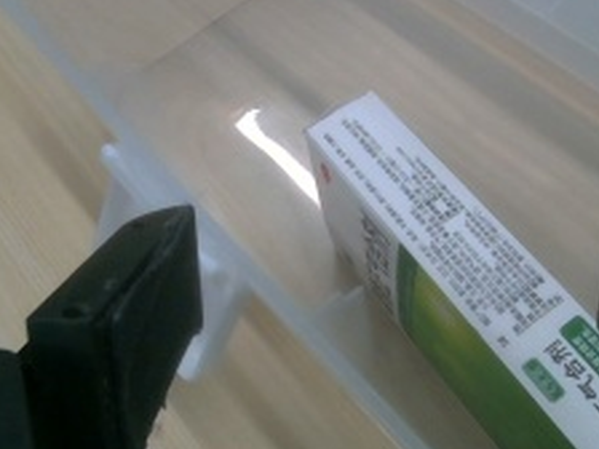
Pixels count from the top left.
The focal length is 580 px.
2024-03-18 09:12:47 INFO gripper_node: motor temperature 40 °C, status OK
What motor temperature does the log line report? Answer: The log line reports a motor temperature of 40 °C.
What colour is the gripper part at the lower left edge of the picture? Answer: Black
Determine whether the spot at 405,236 is positioned farther from the camera than the spot at 129,356. (yes/no) Answer: yes
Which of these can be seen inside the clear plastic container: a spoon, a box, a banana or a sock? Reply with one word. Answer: Box
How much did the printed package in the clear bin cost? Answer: I can't tell its price from the photo.
